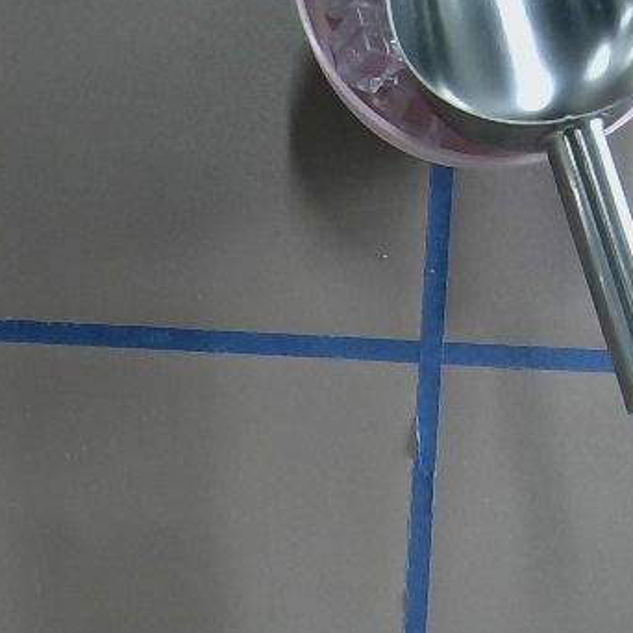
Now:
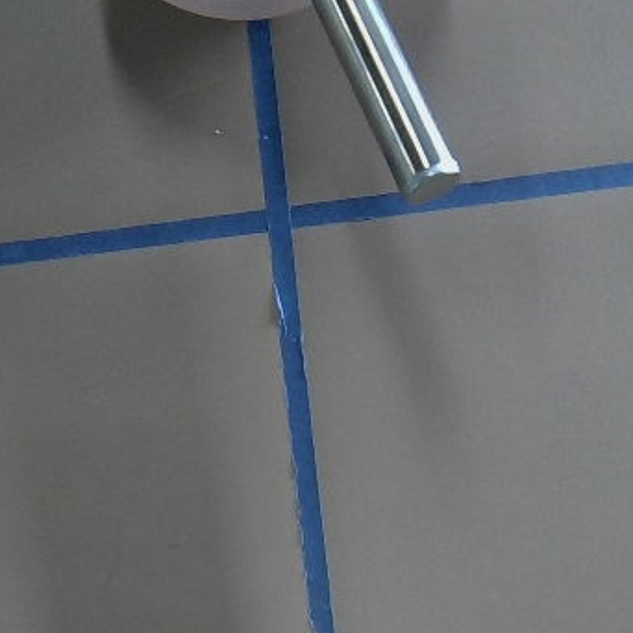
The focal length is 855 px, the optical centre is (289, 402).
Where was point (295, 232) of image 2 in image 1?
[444, 368]
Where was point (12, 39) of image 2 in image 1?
[192, 124]
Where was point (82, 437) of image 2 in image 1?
[197, 534]
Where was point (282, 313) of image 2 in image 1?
[419, 446]
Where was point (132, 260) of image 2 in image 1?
[278, 366]
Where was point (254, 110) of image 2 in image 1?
[424, 241]
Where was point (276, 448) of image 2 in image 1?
[390, 577]
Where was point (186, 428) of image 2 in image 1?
[303, 542]
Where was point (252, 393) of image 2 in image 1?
[376, 519]
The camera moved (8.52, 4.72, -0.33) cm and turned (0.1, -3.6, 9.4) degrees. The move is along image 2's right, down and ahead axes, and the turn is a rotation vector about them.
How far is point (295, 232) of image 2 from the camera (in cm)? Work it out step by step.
In image 1: (444, 368)
Lens distortion: small
With the camera's turn undone = (444, 368) rotated by (-0.1, 3.6, -9.4) degrees = (492, 339)
Disparity in x = 492 - 295 = 197 px
Pixels from centre = 492 - 289 = 203 px
Depth = (focal length * move right - pixels from centre * move ahead) / disparity = (855 * 8.52 - 203 * (-0.33)) / 197 = (7284.6 - (-66.99)) / 197 = 7351.59 / 197 = 37.3 cm
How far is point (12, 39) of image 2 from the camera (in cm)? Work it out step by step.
In image 1: (192, 124)
Lens distortion: small
With the camera's turn undone = (192, 124) rotated by (-0.1, 3.6, -9.4) degrees = (202, 143)
Disparity in x = 202 - 12 = 190 px
Pixels from centre = 202 - 289 = -87 px
Depth = (focal length * move right - pixels from centre * move ahead) / disparity = (855 * 8.52 - (-87) * (-0.33)) / 190 = (7284.6 - 28.71) / 190 = 7255.89 / 190 = 38.2 cm
